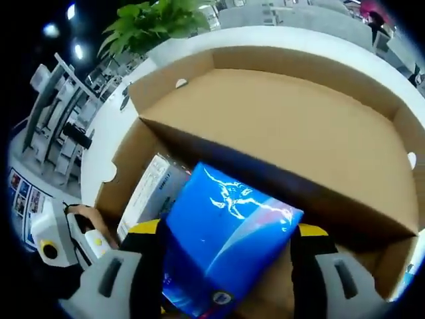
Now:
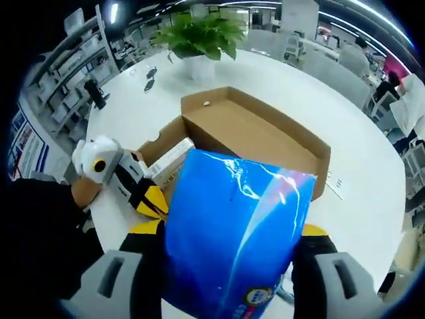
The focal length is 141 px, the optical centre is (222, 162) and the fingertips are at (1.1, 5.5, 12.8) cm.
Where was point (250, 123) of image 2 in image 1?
[270, 85]
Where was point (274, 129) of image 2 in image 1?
[312, 84]
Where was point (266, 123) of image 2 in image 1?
[293, 79]
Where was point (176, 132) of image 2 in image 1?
[143, 149]
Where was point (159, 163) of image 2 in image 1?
[126, 218]
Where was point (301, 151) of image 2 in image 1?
[368, 112]
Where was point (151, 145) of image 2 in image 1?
[109, 189]
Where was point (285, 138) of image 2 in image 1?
[337, 95]
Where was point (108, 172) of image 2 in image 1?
[68, 251]
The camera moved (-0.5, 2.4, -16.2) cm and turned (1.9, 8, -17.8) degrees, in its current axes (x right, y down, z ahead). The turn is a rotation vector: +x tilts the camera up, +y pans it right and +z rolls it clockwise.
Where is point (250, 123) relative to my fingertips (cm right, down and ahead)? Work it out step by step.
Same point in image 1: (270, 85)
Lens distortion: too large to triangulate
Depth: about 30.2 cm
Right of the camera: about 6.0 cm
Down from the camera: about -8.7 cm
From the fingertips = (right, down, depth) - fingertips = (6.0, -8.7, 30.2) - (1.1, 5.5, 12.8) = (4.9, -14.2, 17.4) cm
Would the fingertips close on that exact spot? no
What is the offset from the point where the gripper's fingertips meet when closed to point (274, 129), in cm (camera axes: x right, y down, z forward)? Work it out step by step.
Same point in image 1: (312, 84)
Lens distortion: too large to triangulate
Depth: about 30.6 cm
Right of the camera: about 12.0 cm
Down from the camera: about -7.8 cm
From the fingertips = (right, down, depth) - fingertips = (12.0, -7.8, 30.6) - (1.1, 5.5, 12.8) = (10.9, -13.3, 17.8) cm
Would the fingertips close on that exact spot? no
